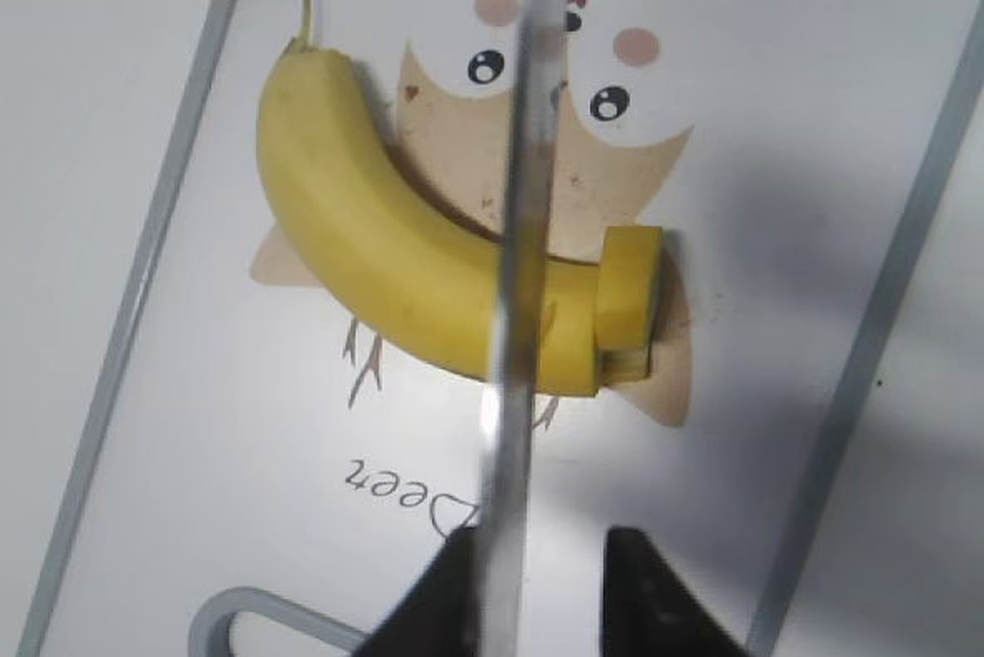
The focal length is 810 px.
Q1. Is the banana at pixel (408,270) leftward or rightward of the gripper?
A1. Horizontally, the banana at pixel (408,270) is offset from the gripper to the left.

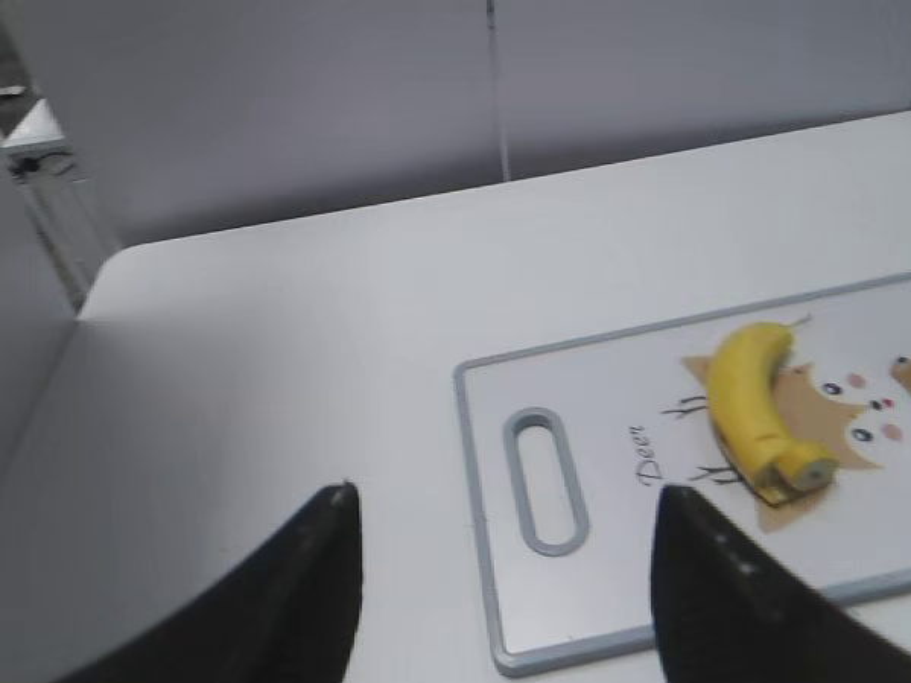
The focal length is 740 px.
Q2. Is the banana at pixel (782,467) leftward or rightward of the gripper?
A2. Horizontally, the banana at pixel (782,467) is offset from the gripper to the right.

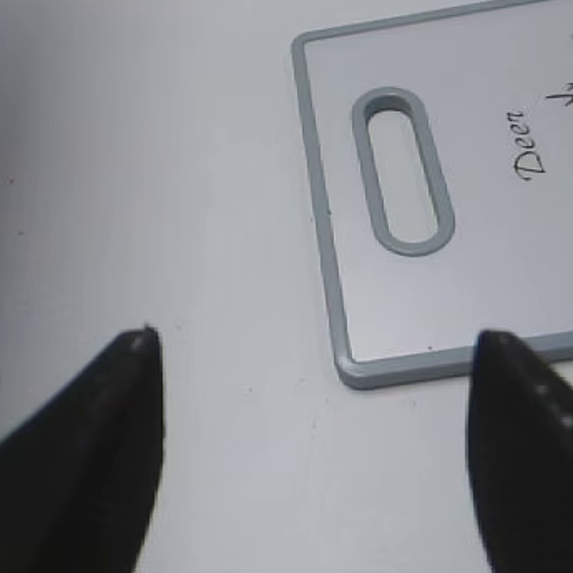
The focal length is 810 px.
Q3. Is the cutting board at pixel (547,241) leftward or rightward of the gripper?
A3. Horizontally, the cutting board at pixel (547,241) is offset from the gripper to the right.

